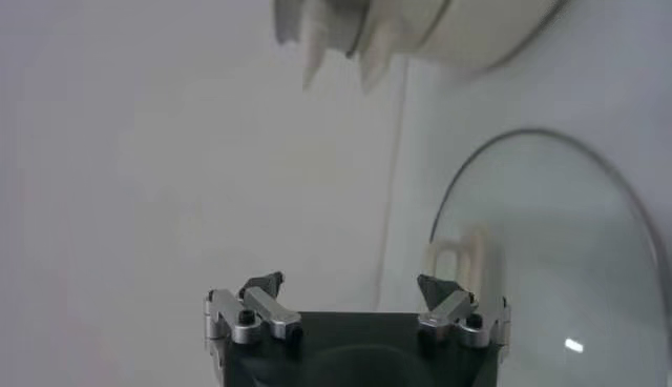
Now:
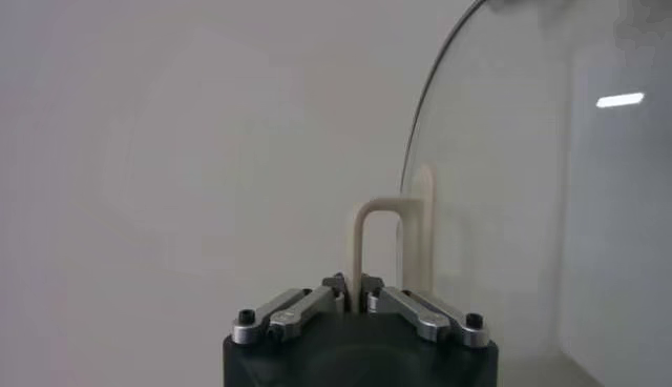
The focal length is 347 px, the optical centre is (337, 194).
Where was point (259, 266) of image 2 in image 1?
[94, 241]
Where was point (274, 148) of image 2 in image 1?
[121, 126]
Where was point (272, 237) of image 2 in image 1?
[110, 213]
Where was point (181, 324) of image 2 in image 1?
out of view
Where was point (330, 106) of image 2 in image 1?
[181, 93]
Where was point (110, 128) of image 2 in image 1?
out of view
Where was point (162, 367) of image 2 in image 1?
out of view
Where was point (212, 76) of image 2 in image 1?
[61, 45]
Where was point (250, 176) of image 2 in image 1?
[93, 150]
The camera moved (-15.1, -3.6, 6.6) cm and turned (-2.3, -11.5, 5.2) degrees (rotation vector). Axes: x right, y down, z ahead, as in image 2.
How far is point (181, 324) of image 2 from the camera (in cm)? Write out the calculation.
Same point in image 1: out of view, so can't triangulate
Depth ≈ 62.2 cm
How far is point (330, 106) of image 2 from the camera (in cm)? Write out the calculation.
Same point in image 1: (181, 93)
Lens distortion: small
With the camera's turn undone = (181, 93) rotated by (2.3, 11.5, -5.2) degrees = (249, 96)
Parallax in x = 249 - 330 = -81 px
Pixels from centre = 249 - 337 = -88 px
Depth = (focal length * move right - pixels from centre * move ahead) / parallax = (347 * (-15.1) - (-88) * 6.6) / (-81) = (-5239.7 - (-580.8)) / (-81) = -4658.9 / (-81) = 57.5 cm
